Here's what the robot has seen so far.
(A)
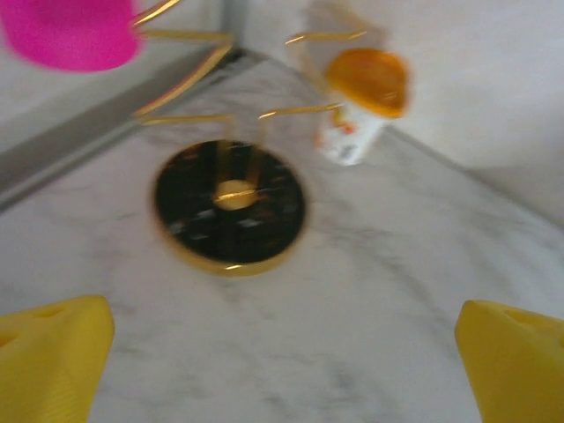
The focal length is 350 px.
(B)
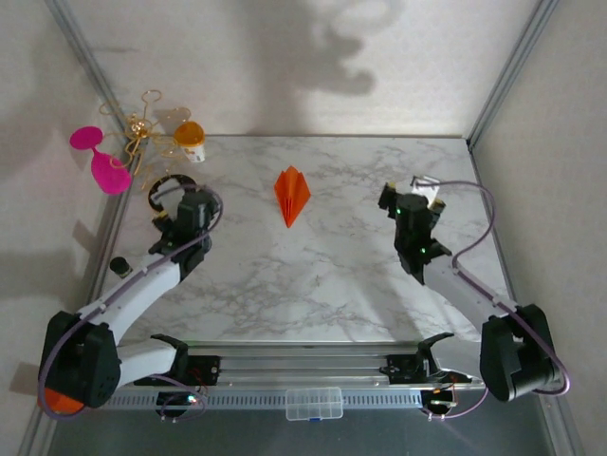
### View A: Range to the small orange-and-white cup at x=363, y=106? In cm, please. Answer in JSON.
{"estimate_cm": 34.3}

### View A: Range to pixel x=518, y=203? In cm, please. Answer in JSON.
{"estimate_cm": 45.9}

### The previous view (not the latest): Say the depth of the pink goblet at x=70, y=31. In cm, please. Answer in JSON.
{"estimate_cm": 21.0}

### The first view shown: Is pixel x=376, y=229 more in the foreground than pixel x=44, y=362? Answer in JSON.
{"estimate": false}

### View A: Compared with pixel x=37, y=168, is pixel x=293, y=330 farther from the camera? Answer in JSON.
{"estimate": false}

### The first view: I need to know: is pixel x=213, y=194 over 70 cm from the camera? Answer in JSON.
{"estimate": false}

